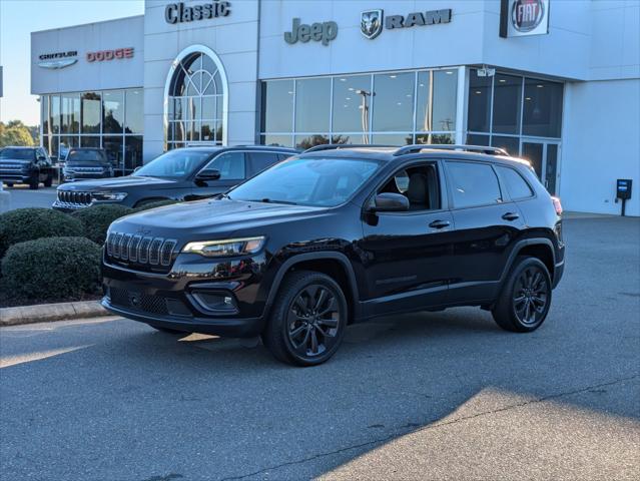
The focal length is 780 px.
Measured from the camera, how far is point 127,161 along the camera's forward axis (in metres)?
36.5

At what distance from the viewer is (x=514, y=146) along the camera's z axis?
84.7 feet

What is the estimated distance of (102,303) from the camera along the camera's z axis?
6.62 meters

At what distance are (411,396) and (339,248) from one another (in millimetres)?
1351

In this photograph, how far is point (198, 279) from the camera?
5.81 m

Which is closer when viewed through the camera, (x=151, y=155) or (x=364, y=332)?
(x=364, y=332)

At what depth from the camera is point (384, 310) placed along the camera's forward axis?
6.70m

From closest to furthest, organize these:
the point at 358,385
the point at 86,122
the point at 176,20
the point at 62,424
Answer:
the point at 62,424, the point at 358,385, the point at 176,20, the point at 86,122

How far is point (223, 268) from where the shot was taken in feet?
19.1

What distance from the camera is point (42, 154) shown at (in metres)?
33.9

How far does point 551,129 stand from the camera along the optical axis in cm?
2753

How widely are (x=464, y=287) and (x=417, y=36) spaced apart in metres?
18.4

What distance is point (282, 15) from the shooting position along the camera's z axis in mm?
28062

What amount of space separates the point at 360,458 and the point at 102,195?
849cm

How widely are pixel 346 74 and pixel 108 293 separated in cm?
2103

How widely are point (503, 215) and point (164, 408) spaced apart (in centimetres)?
404

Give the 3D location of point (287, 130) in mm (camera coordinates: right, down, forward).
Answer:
(-1187, -4063, 28766)

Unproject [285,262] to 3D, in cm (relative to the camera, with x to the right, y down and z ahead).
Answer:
(-26, 17, 600)

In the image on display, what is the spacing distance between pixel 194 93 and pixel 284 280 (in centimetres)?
2707

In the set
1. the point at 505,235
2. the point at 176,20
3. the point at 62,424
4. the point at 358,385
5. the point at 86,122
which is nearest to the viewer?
the point at 62,424

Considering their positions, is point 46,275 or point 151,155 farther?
point 151,155

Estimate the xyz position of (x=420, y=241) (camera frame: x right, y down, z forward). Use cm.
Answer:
(89, 0, 691)

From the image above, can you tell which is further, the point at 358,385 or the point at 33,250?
the point at 33,250
